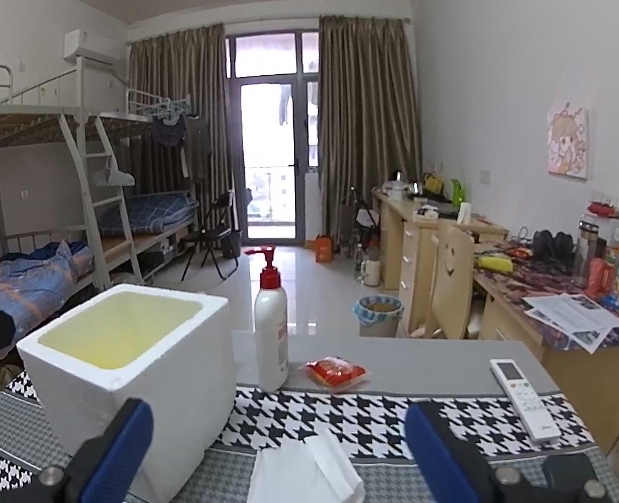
The distance from the camera to the surface at x=292, y=324 is 2.25 metres.
The distance from the camera to the surface at x=11, y=145 is 1.95 metres.
The distance from the camera to the surface at x=327, y=378 is 0.46 metres.
The distance from the camera to the surface at x=44, y=72 is 2.20 metres.
